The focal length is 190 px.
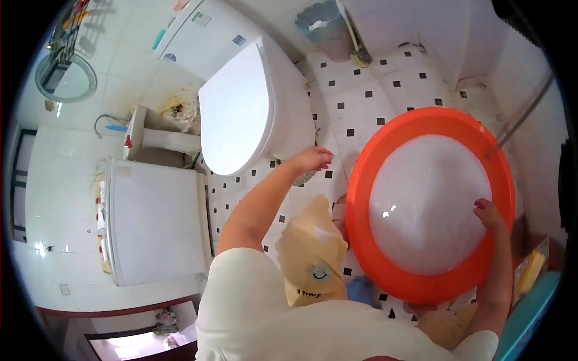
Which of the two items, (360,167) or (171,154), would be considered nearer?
(360,167)

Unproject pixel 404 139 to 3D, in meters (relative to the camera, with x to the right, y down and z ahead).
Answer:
(0.425, -0.170, 0.583)

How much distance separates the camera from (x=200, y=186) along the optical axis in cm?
127.9

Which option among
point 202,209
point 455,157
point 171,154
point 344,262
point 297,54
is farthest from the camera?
point 171,154

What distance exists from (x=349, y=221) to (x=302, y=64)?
90.9 centimetres

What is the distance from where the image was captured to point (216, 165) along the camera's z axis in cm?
59.5

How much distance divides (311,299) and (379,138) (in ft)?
1.757

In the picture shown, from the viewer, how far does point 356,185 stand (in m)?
0.612

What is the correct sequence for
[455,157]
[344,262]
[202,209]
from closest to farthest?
[455,157], [344,262], [202,209]

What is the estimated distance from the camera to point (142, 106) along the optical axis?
88.3cm

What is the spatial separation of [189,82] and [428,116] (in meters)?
1.328

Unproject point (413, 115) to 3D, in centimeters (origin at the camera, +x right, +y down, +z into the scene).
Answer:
(42.7, -24.3, 51.2)

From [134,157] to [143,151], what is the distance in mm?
87

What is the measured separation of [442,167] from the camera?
0.507 m

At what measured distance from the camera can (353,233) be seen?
0.600 m

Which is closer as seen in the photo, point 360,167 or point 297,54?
point 360,167

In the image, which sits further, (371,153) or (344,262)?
(344,262)

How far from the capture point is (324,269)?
1.236ft

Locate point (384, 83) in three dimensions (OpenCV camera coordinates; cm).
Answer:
(43.0, -46.6, 68.2)

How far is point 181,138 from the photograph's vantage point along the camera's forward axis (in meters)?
1.357

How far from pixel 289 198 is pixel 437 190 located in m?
0.679

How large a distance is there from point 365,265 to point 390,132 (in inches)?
18.78

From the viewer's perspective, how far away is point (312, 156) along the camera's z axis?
43.6cm
